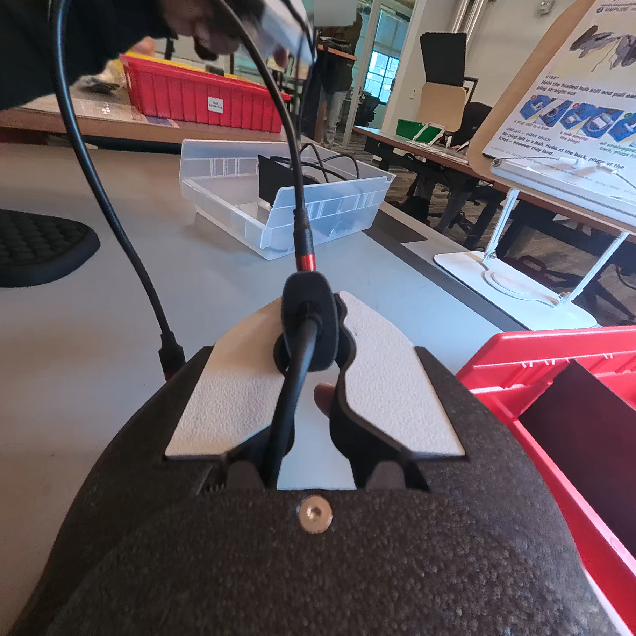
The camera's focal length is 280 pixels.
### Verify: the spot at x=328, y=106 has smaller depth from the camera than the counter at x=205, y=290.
no

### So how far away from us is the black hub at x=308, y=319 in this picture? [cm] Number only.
8.0

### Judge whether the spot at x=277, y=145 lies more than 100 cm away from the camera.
no

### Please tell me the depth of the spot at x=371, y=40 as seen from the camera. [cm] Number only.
438.2

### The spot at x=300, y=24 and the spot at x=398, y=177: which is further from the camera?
spot at x=398, y=177

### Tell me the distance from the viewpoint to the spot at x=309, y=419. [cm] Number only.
22.1

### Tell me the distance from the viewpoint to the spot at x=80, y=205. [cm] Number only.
40.9

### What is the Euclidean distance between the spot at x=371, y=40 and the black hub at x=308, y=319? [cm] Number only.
615.0

